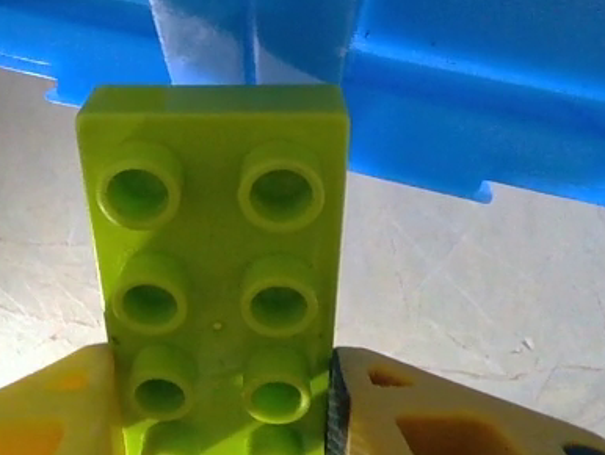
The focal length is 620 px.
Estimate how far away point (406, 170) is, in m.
0.119
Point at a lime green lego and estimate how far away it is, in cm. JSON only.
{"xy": [215, 185], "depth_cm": 7.5}
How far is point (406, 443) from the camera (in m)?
0.065
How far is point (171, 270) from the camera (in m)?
0.078
